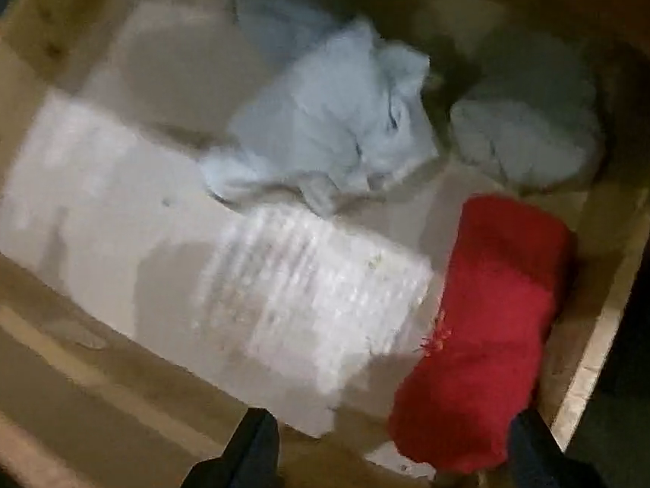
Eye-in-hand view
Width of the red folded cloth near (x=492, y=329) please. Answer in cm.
about 4.8 centimeters
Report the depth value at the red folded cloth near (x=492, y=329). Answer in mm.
about 188 millimeters
